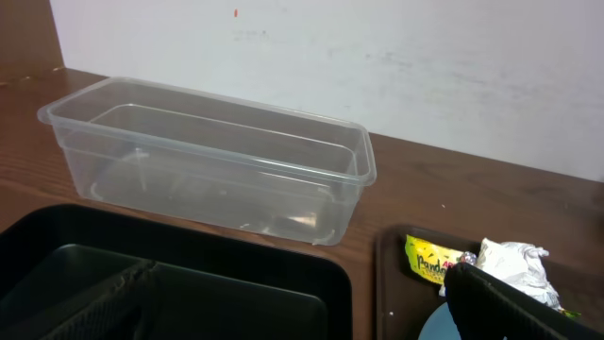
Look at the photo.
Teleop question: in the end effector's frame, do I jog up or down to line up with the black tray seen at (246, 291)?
down
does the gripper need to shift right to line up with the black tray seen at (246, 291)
no
